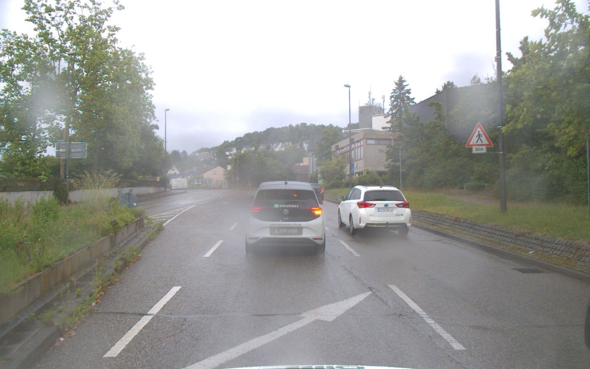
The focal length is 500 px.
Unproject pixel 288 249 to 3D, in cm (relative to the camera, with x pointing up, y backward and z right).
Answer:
(-132, -1008, -22)

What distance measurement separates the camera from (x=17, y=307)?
500 cm

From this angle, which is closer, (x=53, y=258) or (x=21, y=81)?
(x=53, y=258)

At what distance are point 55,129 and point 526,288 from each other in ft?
155

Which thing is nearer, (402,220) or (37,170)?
(402,220)

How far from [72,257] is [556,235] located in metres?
9.31

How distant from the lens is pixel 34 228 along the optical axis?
7504mm

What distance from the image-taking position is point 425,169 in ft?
150

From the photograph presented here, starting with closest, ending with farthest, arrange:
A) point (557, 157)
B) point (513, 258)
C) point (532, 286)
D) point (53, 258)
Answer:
point (53, 258), point (532, 286), point (513, 258), point (557, 157)

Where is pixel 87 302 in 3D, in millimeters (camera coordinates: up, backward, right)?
(-1322, -5692, -2434)

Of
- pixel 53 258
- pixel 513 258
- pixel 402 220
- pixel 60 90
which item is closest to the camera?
pixel 53 258

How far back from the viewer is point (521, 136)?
35289 mm

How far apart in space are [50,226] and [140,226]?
601 cm

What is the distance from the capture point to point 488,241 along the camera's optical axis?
12227mm

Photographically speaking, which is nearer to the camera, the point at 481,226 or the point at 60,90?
the point at 481,226

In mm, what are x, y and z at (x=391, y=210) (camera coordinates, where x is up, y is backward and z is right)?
(-776, -13877, 2579)

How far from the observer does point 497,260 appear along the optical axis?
10.1 m

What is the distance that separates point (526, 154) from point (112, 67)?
3147cm

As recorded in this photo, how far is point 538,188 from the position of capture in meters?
30.5

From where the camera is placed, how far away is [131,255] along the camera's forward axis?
372 inches

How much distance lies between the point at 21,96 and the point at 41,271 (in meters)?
46.8

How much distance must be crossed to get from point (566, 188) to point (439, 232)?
57.6 feet

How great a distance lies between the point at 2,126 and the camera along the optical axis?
136ft
